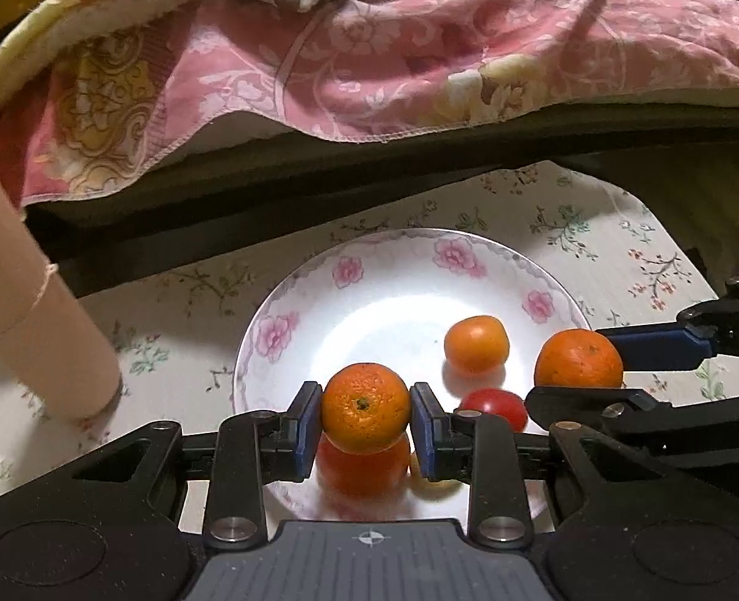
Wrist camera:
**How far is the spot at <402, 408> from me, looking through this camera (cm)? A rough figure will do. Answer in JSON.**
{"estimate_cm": 15}

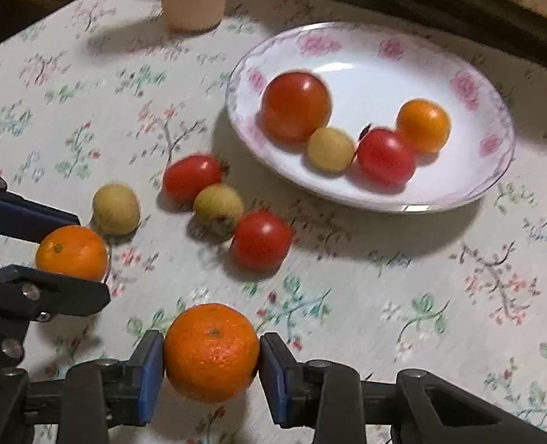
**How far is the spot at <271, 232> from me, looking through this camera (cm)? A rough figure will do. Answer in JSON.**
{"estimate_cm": 21}

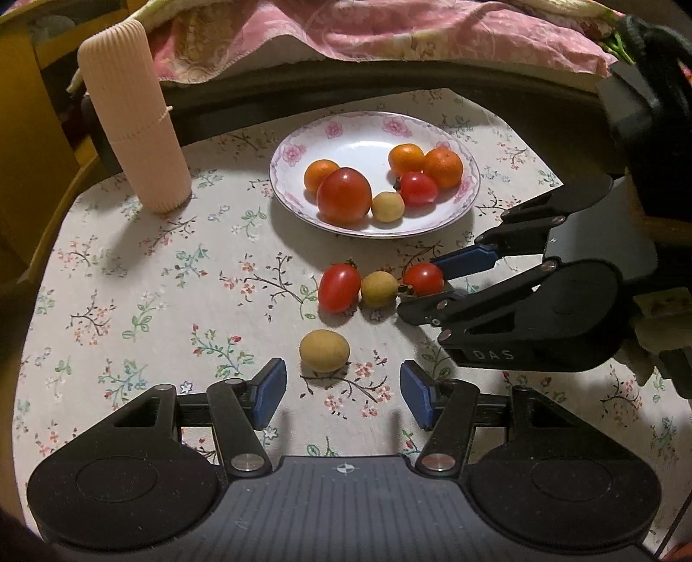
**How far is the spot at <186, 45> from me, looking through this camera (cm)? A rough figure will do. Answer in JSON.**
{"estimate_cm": 22}

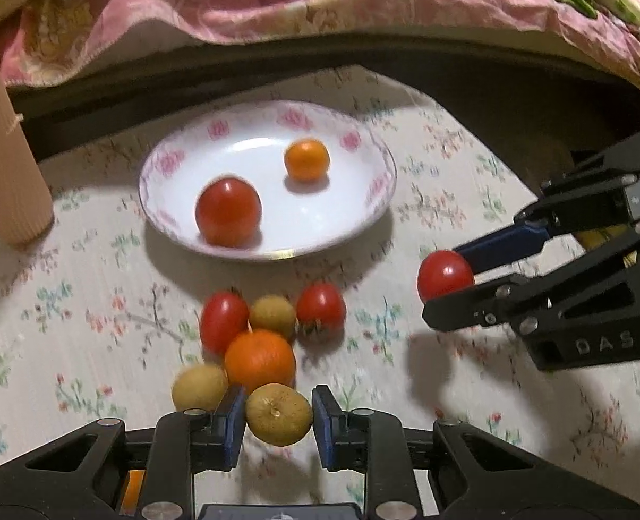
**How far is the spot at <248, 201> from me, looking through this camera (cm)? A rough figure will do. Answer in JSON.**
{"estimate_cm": 24}

